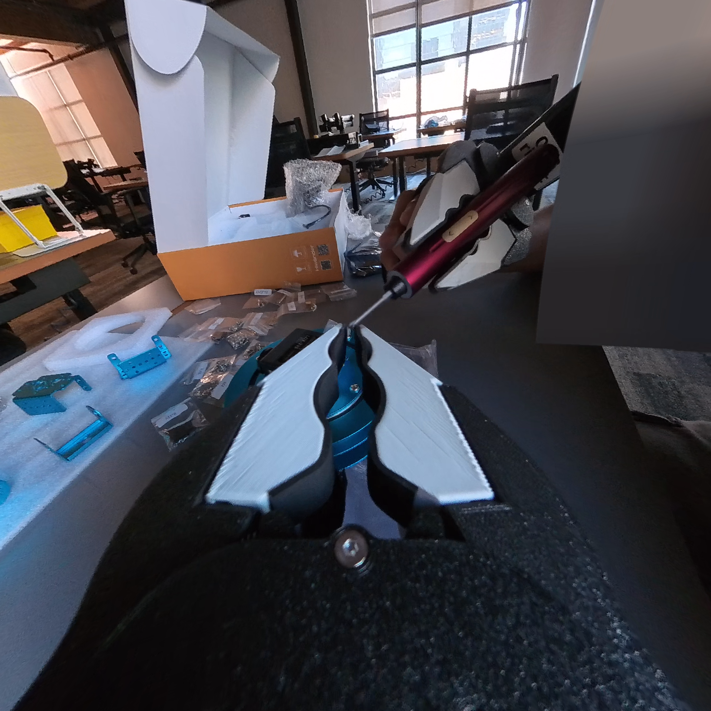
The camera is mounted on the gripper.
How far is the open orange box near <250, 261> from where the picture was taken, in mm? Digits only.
474
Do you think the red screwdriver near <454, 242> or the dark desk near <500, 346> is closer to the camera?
red screwdriver
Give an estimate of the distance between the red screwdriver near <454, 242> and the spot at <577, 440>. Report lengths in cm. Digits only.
17.9
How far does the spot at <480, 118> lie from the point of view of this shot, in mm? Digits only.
1787
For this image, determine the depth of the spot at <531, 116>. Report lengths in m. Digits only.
1.708
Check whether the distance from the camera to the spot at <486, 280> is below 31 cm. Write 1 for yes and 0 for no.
0
